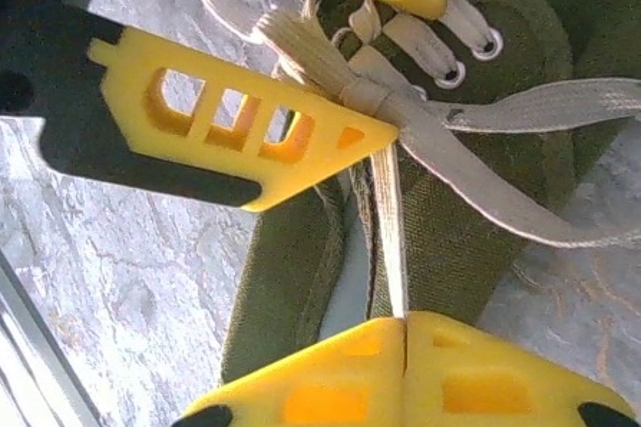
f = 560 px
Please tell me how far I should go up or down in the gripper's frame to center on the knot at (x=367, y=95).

2.4 centimeters up

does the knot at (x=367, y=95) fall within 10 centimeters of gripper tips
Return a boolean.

True

